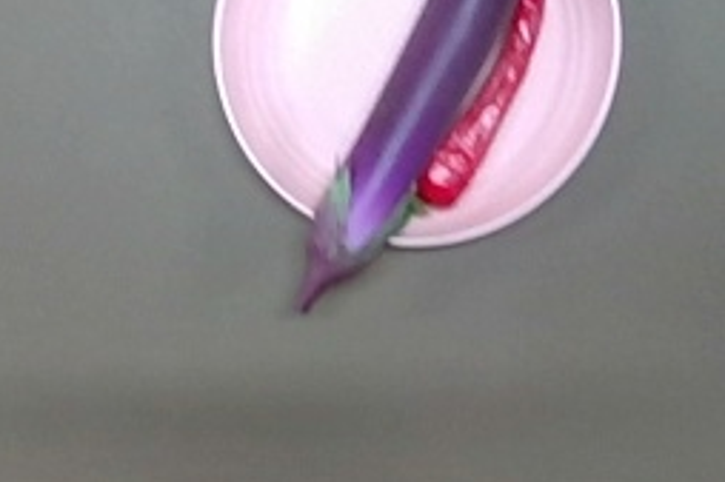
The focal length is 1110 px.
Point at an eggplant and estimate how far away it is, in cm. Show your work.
Location: (435, 61)
Edges: (400, 54), (475, 89)
Apparent size = √((475 − 400)² + (89 − 54)²) = 83 px
Actual size ≈ 3.8 cm
Distance from the camera = focal length × actual size ÷ apparent size = 1110 × 3.8 ÷ 83 = 50.8 cm
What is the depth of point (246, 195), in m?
0.572
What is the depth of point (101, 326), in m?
0.583
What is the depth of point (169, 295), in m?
0.579
